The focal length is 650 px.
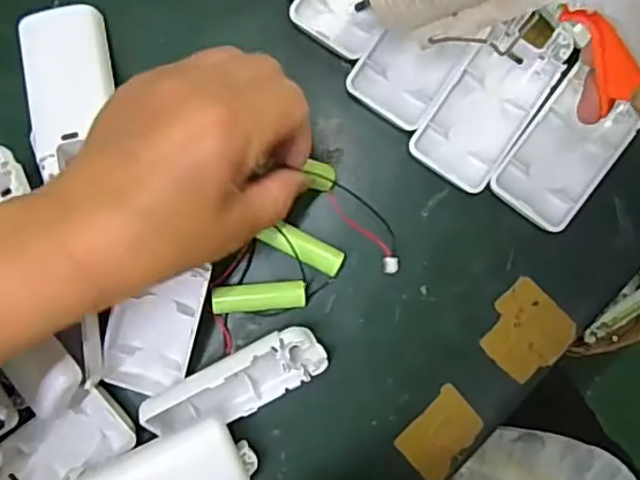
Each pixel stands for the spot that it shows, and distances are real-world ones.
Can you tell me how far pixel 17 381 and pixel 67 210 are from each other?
13.3cm

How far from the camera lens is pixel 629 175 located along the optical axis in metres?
0.35

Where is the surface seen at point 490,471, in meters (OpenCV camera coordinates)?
(0.106, 0.143, 0.404)

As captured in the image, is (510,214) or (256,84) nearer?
(256,84)

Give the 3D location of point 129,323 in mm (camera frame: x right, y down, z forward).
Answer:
(-102, 45, 346)

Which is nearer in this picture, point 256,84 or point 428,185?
point 256,84

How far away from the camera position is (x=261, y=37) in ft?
1.16

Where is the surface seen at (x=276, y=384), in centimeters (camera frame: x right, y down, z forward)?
(-2.4, 7.9, 35.3)

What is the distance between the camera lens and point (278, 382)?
353mm

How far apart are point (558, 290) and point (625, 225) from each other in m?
0.05

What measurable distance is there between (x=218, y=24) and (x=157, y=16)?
0.113 ft

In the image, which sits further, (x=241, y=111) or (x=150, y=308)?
(x=150, y=308)

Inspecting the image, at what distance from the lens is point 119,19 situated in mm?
356

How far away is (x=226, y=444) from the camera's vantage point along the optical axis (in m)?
0.34

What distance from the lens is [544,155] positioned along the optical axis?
346 mm

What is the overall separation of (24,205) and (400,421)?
0.22 metres

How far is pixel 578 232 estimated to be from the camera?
13.73 inches

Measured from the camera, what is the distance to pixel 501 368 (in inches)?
13.80

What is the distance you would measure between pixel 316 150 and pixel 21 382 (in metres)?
0.19

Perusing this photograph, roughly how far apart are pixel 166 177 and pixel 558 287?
22.0 centimetres

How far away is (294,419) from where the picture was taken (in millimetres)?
360
